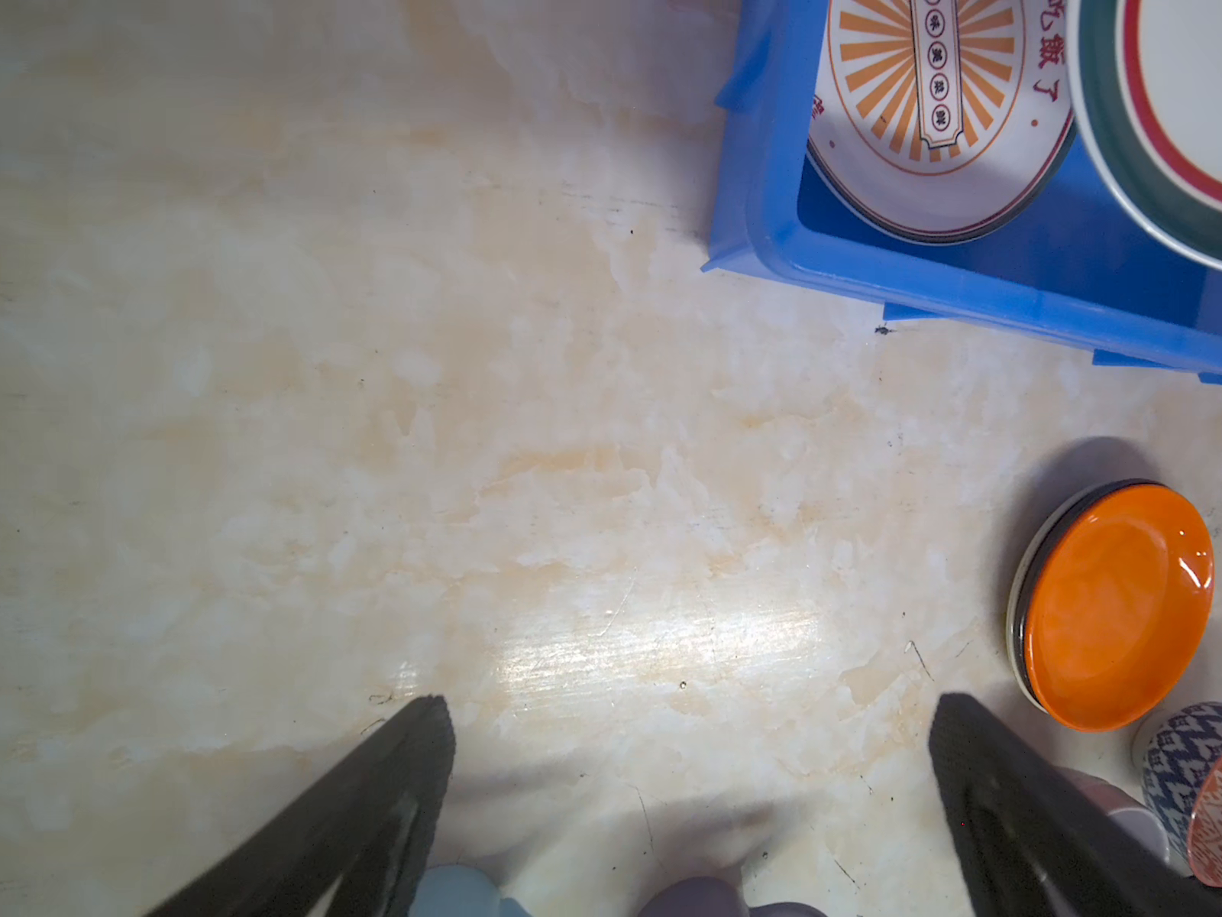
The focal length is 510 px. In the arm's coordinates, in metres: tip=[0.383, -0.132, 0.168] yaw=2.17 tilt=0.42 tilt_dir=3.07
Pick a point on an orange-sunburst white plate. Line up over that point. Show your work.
Orange-sunburst white plate: at (941, 106)
Where the gripper would land: (590, 509)
Gap right in the image ≈ 0.178 m
Gap up in the image ≈ 0.182 m
Image right, in the arm's axes = (cos(yaw), sin(yaw)) = (cos(2.17), sin(2.17)) = (-0.564, 0.826)
Image up, in the arm's axes = (-sin(yaw), cos(yaw)) = (-0.826, -0.564)
Move = gap right * image right + gap up * image up = 0.178 * (-0.564, 0.826) + 0.182 * (-0.826, -0.564) = (-0.251, 0.044) m
Target = tip + move = (0.383, -0.132) + (-0.251, 0.044) = (0.132, -0.088) m
Distance to move = sqrt((-0.251)^2 + 0.044^2) = 0.255 m
Already lined up (within 0.02 m)? 0.255 >= 0.02, so no
